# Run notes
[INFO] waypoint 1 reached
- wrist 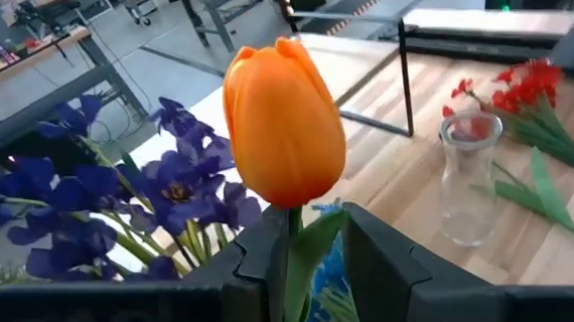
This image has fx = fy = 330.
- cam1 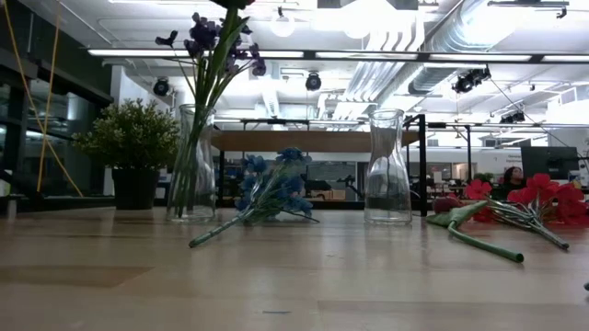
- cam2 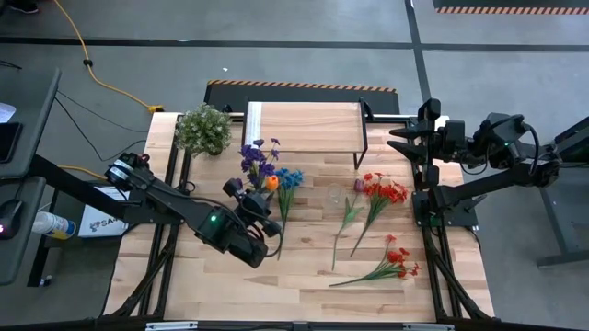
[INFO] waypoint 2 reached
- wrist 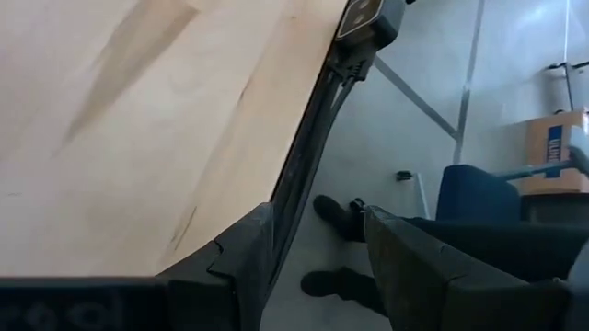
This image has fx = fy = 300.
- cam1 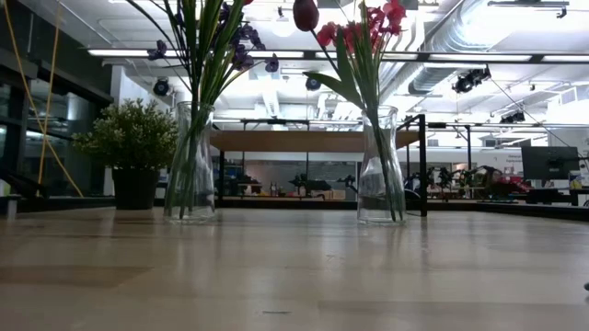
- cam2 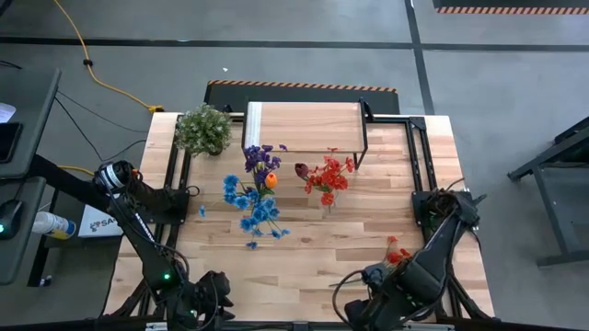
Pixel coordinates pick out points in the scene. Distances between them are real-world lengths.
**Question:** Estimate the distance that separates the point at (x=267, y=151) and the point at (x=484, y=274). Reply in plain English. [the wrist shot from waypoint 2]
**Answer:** Approximately 17.0 cm.

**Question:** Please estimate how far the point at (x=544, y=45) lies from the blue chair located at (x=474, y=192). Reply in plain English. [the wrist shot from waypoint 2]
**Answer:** About 315.9 cm.

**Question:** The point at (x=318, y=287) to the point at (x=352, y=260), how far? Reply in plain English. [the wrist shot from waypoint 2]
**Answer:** About 21.5 cm.

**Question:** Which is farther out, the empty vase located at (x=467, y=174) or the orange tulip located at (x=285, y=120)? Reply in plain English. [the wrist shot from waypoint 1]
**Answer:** Looks like the empty vase.

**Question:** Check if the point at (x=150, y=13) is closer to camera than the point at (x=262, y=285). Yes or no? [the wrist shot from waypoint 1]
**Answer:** No.

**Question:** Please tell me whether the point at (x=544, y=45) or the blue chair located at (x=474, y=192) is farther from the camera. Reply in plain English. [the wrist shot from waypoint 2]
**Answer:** The point at (x=544, y=45), I'd say.

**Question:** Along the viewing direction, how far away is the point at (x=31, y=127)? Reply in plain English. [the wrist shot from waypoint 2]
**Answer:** Roughly 14.6 cm.

